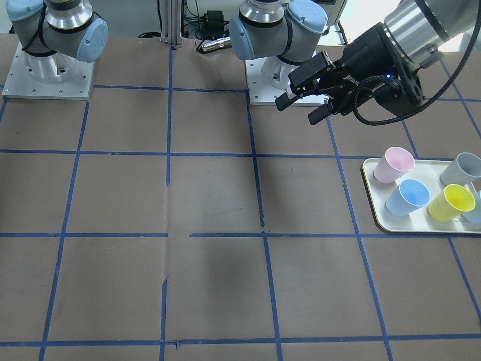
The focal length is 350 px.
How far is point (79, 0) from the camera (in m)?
0.83
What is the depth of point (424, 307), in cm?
79.6
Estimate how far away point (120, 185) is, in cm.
91.2
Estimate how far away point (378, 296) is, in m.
0.80
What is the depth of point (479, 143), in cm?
104.1
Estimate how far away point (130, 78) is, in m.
1.10
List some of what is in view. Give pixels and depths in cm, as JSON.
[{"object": "pink plastic cup", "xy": [397, 161], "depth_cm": 93.6}, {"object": "aluminium frame post", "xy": [170, 10], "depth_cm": 109.3}, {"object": "blue cup on tray", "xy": [410, 195], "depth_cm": 89.6}, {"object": "cream plastic tray", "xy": [430, 172], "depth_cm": 97.3}, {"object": "grey plastic cup", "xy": [466, 167], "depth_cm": 93.1}, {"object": "yellow plastic cup", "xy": [455, 199], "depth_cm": 88.4}]
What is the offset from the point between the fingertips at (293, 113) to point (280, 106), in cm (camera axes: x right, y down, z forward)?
-3.1, -0.3, -4.0
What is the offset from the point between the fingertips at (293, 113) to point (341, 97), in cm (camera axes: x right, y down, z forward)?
6.3, -1.5, -4.3
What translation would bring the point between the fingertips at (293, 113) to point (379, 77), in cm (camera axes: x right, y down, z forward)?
8.9, -2.8, -10.4
